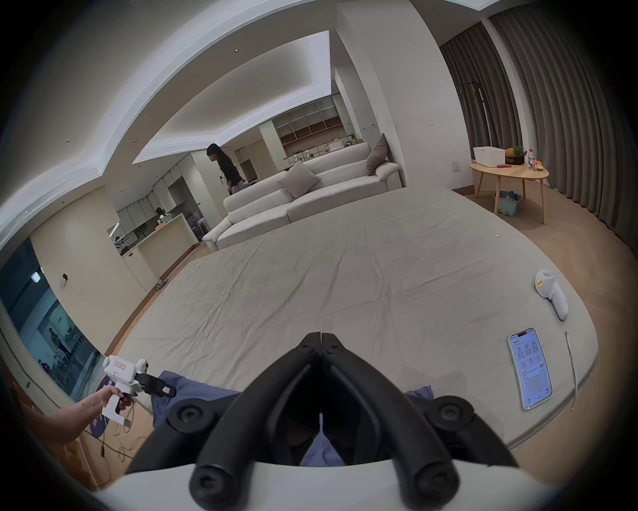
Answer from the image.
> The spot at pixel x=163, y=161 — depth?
Roughly 10.4 feet from the viewpoint.
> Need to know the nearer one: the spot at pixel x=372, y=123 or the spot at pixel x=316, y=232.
That's the spot at pixel x=316, y=232.
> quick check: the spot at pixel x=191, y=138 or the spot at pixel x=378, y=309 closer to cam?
It's the spot at pixel x=378, y=309.
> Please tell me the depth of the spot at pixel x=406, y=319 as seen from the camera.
I'd say 1.2 feet.
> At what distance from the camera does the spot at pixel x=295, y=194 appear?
7.8 feet or so.
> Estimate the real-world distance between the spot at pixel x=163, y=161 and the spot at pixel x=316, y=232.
Roughly 16.0 feet.
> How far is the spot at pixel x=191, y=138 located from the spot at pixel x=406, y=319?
I get 18.6 feet.
